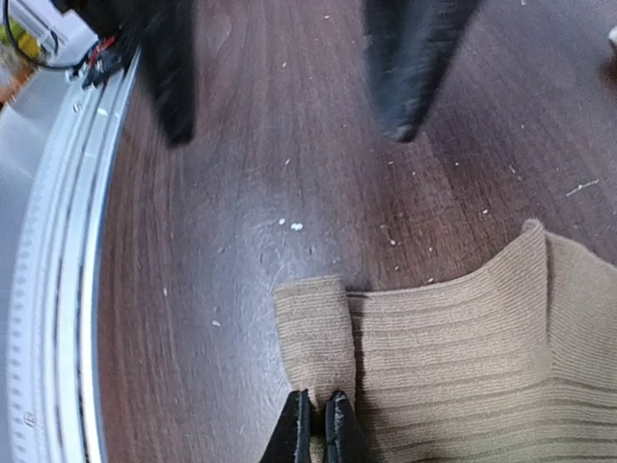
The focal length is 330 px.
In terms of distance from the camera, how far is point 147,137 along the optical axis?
0.190 m

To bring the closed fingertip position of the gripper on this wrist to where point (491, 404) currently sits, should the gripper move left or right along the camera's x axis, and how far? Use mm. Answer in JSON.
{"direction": "right", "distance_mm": 55}

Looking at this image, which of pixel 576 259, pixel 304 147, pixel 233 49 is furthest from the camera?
pixel 233 49

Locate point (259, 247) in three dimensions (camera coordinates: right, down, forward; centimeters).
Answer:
(-2.2, 0.7, 13.2)

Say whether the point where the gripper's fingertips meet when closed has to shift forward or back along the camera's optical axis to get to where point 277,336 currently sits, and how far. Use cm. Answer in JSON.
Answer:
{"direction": "forward", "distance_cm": 2.4}

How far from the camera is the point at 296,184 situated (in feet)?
0.452

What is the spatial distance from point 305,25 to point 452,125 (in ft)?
0.400

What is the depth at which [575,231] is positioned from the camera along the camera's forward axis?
93 mm

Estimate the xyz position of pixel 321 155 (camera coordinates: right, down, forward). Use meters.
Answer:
(0.004, -0.032, 0.139)

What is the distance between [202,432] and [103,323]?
8.4 centimetres

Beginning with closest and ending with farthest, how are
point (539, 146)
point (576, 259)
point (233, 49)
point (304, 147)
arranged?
1. point (576, 259)
2. point (539, 146)
3. point (304, 147)
4. point (233, 49)

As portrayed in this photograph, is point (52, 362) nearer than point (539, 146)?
No

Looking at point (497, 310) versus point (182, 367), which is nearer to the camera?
point (497, 310)

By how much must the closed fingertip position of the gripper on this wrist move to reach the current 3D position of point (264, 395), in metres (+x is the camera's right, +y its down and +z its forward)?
(-0.020, 0.007, 0.017)

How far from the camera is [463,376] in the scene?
0.089 metres

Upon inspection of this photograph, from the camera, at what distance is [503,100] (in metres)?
0.121

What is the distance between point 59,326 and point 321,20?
25.7cm

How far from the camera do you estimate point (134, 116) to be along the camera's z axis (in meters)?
0.208

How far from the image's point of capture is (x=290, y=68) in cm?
16.8

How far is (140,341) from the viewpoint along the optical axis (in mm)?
135

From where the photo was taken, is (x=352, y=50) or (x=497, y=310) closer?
(x=497, y=310)

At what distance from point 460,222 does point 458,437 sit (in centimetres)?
7.4

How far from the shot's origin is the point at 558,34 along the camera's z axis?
0.403 feet

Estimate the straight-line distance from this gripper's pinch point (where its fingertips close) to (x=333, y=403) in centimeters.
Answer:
1.2

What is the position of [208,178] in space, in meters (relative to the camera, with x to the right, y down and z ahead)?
(-0.052, -0.025, 0.156)

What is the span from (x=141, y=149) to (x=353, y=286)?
0.535 feet

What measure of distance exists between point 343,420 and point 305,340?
0.109 ft
